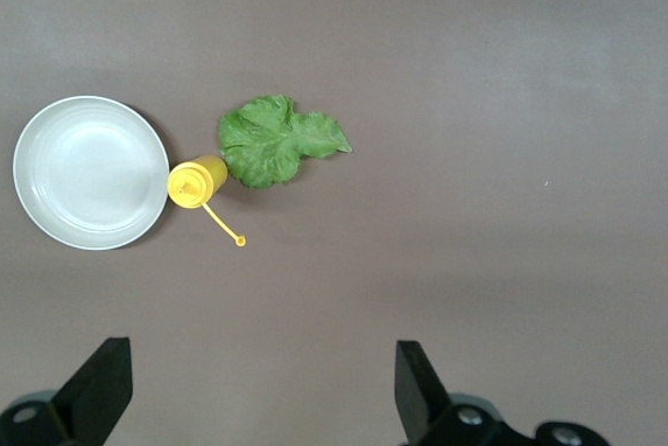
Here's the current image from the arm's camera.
Distance the end effector must still advance to draw even with the leaf, in inches?
Answer: 17 in
If the hand keeps moving straight where it points, how far until the fingertips are level with the yellow squeeze bottle, in inches?
Answer: 12 in
The gripper needs to line up with the yellow squeeze bottle; what side-to-side move does that take, in inches?
Answer: Left by 4 in
How far do the fingertips need to slide left or right to match up with the leaf, in inches?
Answer: Left by 1 in
